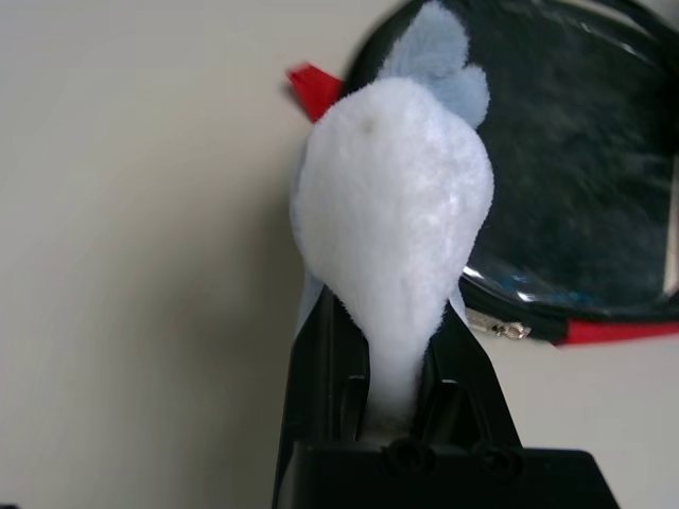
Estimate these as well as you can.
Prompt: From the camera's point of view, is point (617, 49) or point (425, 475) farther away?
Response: Point (617, 49) is the more distant one.

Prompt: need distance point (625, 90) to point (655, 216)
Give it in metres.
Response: Roughly 0.069 m.

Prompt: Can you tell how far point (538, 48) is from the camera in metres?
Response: Close to 0.215 m.

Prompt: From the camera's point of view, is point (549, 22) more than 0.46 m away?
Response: No.

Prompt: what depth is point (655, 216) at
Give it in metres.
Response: It's 0.193 m away.

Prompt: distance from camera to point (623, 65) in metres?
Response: Close to 0.217 m.

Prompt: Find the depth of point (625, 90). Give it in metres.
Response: Point (625, 90) sits about 0.212 m away.

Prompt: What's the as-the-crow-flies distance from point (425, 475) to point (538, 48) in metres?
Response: roughly 0.229 m

